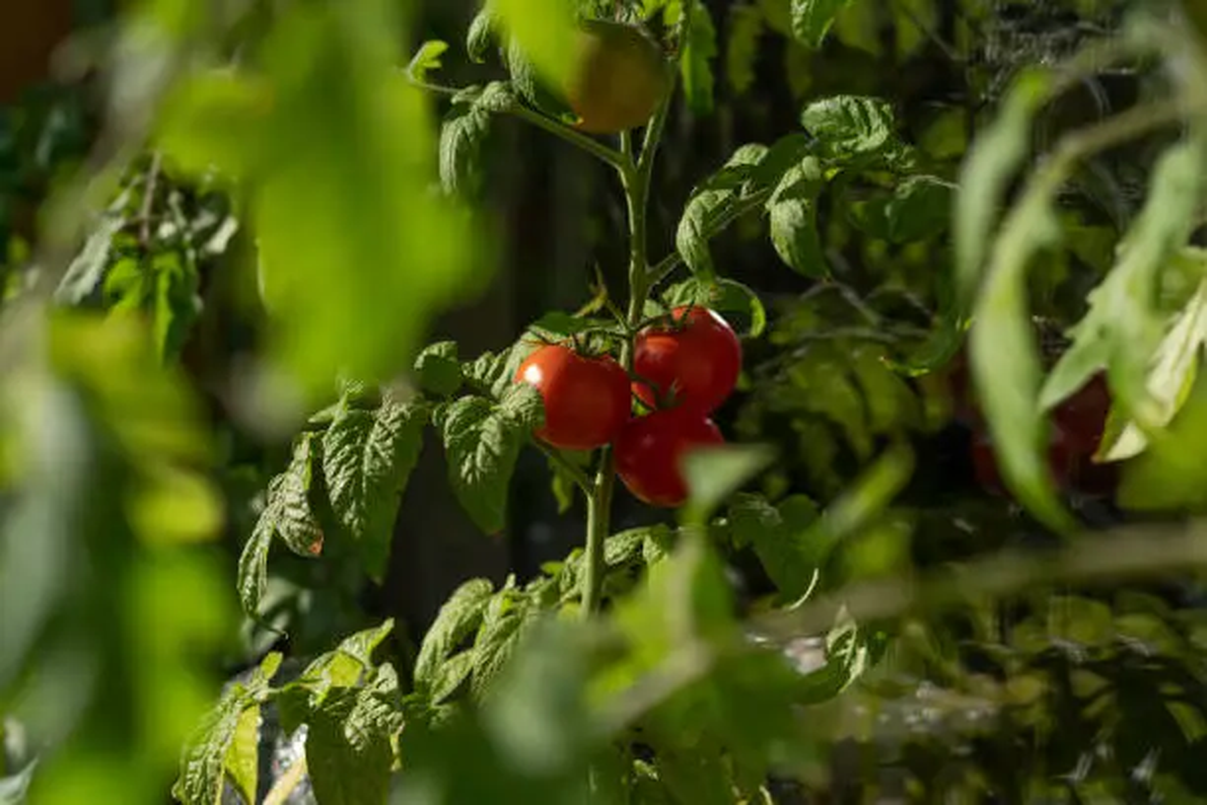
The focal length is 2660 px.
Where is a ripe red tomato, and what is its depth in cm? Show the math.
Location: (578, 397)
Edge pixels: (533, 354), (616, 435)
Size in the image = √((616 - 533)² + (435 - 354)²) = 116 px
True size ≈ 5.1 cm
Distance from the camera = focal length · true size / size in the image = 2660 · 5.1 / 116 = 116.9 cm
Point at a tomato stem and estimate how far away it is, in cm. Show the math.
Location: (634, 316)
Edge pixels: (590, 616), (673, 75)
Size in the image = √((673 - 590)² + (616 - 75)²) = 547 px
True size ≈ 24.8 cm
Distance from the camera = focal length · true size / size in the image = 2660 · 24.8 / 547 = 120.6 cm
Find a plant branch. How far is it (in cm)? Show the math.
Location: (533, 121)
Edge pixels: (403, 72), (626, 162)
Size in the image = √((626 - 403)² + (162 - 72)²) = 240 px
True size ≈ 10.9 cm
Distance from the camera = focal length · true size / size in the image = 2660 · 10.9 / 240 = 120.8 cm
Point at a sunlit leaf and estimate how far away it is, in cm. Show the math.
Location: (993, 176)
Edge pixels: (961, 308), (1030, 72)
Size in the image = √((1030 - 961)² + (308 - 72)²) = 246 px
True size ≈ 6.4 cm
Distance from the camera = focal length · true size / size in the image = 2660 · 6.4 / 246 = 69.2 cm
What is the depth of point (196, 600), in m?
0.634
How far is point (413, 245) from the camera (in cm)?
60.7
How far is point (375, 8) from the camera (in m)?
0.622
